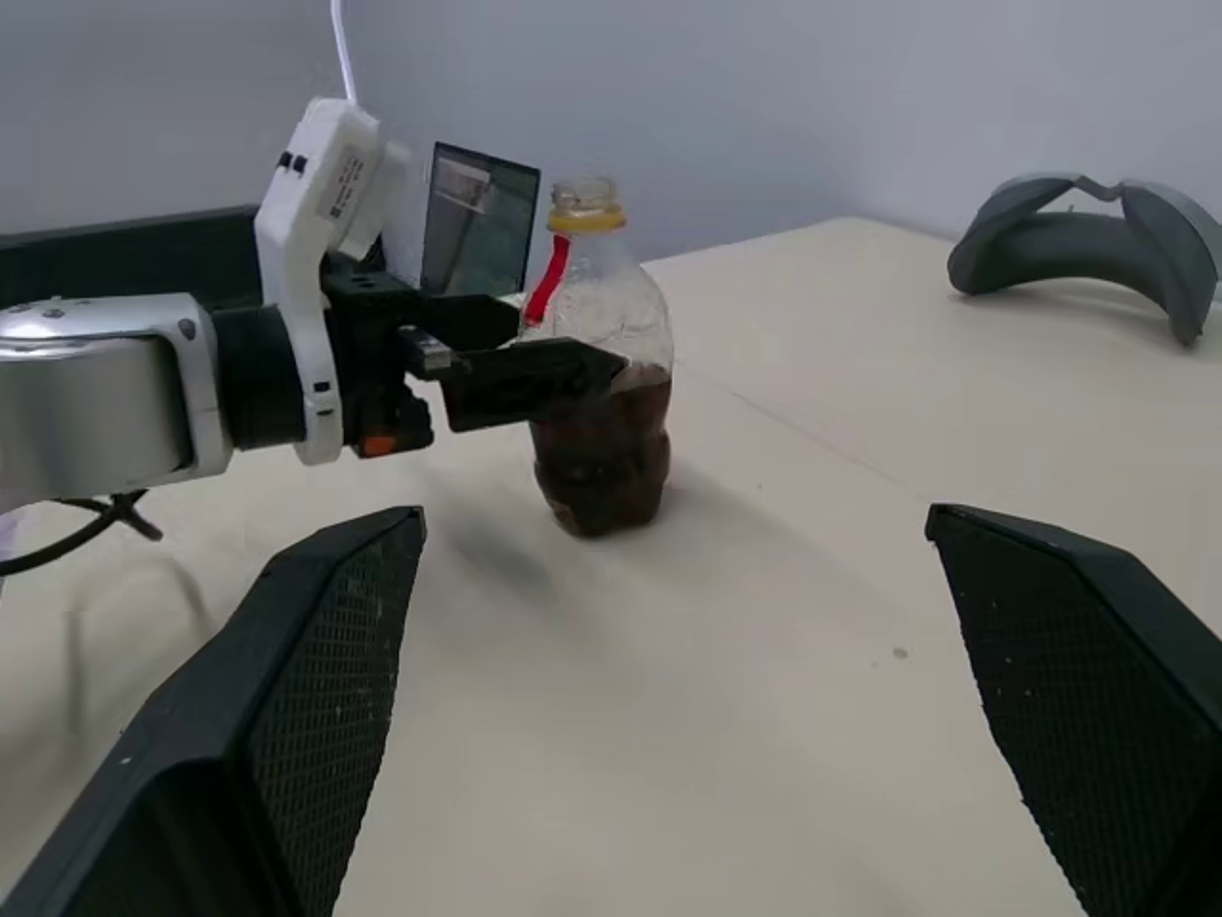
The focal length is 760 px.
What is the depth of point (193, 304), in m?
0.23
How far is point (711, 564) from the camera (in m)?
0.33
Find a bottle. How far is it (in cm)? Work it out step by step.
Location: (604, 447)
Edge pixels: (582, 181), (615, 529)
Span in the image = sqrt((615 - 582)**2 + (529 - 181)**2) = 350 px
Actual span ~ 14.7 cm
Depth = focal length * actual span / span in the image = 760 * 14.7 / 350 = 31.9 cm
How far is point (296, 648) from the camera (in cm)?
6.5
